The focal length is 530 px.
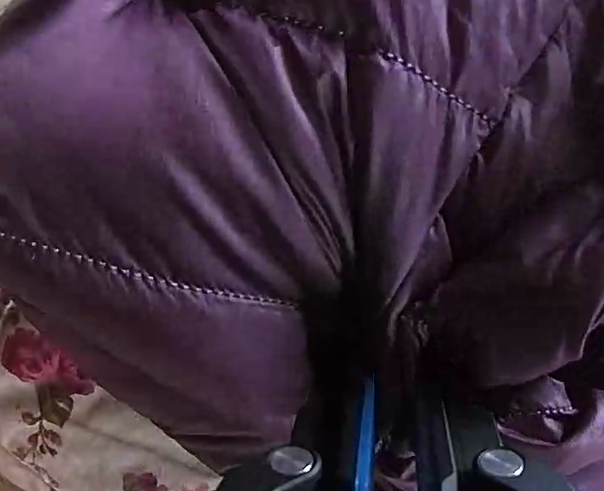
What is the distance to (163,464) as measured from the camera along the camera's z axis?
13.9 cm

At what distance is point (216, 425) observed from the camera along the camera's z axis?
10.5 cm

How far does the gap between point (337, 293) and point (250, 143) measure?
0.032 metres

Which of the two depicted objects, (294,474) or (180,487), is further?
(180,487)

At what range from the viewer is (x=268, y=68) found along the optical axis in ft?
0.280

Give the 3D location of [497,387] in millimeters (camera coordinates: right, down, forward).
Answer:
(38, 28, 95)

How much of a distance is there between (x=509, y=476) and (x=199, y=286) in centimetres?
5.9

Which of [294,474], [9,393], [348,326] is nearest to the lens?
[294,474]

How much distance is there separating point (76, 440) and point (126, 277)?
7.9cm

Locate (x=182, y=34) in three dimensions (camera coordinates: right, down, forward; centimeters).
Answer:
(-2.2, -3.7, 8.6)

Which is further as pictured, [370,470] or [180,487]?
[180,487]

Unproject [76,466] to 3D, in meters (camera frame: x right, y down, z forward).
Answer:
(-0.068, 0.063, 0.134)

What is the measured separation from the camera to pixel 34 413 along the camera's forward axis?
0.134 m

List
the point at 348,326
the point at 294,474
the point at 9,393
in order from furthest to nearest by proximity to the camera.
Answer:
the point at 9,393 > the point at 348,326 > the point at 294,474

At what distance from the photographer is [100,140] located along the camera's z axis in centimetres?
8.2

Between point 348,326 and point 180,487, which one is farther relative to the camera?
point 180,487

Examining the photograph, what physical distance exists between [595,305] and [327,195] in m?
0.051

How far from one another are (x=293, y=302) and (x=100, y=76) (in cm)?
5.3

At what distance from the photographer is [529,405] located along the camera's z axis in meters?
0.093

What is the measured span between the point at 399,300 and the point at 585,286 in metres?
0.035

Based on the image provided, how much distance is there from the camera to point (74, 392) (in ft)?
0.450

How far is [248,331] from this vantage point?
0.309 ft

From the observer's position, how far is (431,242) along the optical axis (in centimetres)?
9.8
